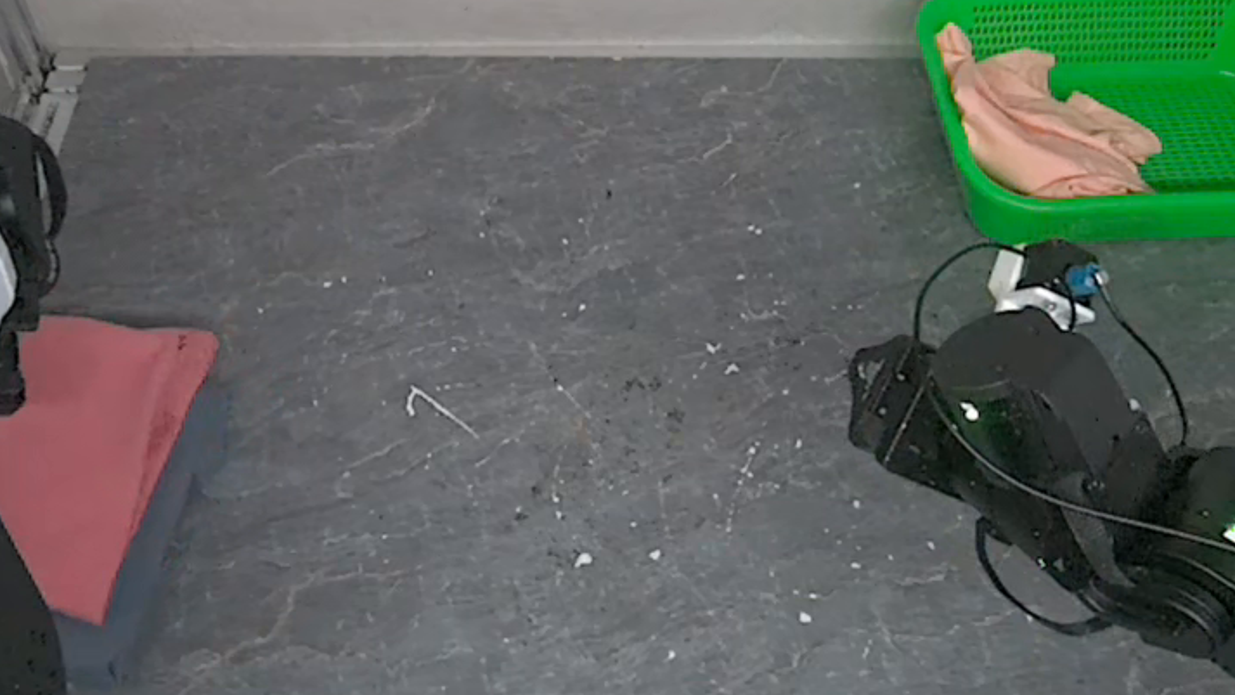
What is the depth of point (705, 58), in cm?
122.8
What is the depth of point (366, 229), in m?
1.106
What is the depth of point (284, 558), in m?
0.911
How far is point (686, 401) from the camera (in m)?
0.993
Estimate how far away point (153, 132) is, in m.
1.172
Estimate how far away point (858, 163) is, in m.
1.151
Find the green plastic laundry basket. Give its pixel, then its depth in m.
(1086, 110), 1.154 m
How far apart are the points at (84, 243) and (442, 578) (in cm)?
44.8
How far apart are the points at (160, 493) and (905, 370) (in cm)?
52.5
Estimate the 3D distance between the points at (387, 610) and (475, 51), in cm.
55.3
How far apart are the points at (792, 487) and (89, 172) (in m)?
0.678
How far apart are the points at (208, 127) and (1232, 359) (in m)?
0.909
